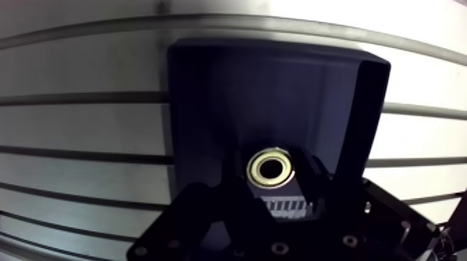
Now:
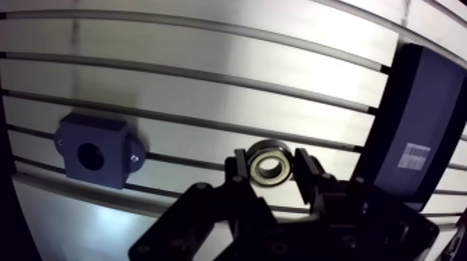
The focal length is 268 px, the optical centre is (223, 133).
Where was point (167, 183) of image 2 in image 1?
[21, 233]
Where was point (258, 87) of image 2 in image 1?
[29, 150]
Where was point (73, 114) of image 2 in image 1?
out of view
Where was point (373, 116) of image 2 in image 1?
[163, 167]
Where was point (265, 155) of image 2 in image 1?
moved
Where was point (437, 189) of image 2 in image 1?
hidden
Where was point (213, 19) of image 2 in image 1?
out of view
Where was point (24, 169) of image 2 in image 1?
out of view
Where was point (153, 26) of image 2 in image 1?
out of view
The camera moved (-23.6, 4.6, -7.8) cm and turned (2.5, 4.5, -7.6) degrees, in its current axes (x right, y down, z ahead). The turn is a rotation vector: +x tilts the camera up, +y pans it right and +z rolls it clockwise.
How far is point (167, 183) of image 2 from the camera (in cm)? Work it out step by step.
In image 1: (21, 233)
Lens distortion: too large to triangulate
Estimated depth ≈ 30.9 cm
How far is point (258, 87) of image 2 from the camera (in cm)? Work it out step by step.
In image 1: (29, 150)
Lens distortion: too large to triangulate
Estimated depth ≈ 26.6 cm
